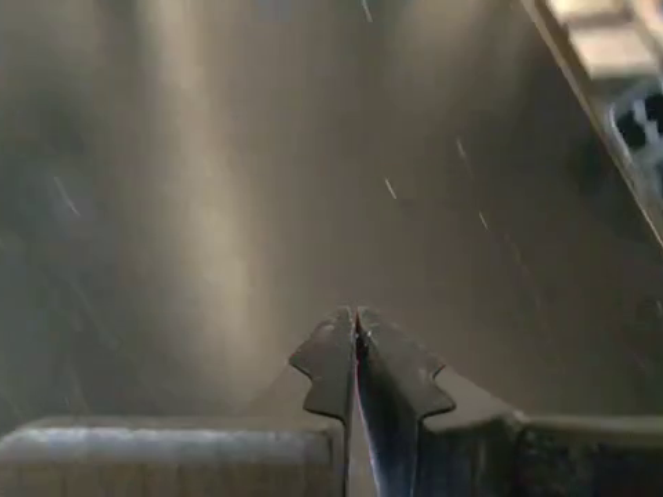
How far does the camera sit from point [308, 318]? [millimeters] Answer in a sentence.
In this image, the depth of point [308, 318] is roughly 254 mm.
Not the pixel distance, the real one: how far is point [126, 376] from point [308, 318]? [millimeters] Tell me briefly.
From point [126, 376] to point [308, 318] it is 100 mm.
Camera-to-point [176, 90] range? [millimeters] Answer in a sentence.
Seen from the camera, point [176, 90] lies at a depth of 290 mm.
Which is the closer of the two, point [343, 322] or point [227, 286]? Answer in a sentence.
When point [343, 322] and point [227, 286] are compared by distance to the camera, the closer is point [343, 322].
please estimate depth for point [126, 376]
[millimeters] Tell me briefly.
The camera is separated from point [126, 376] by 226 mm.
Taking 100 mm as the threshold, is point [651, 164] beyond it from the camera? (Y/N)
Y
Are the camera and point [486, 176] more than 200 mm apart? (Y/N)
Y
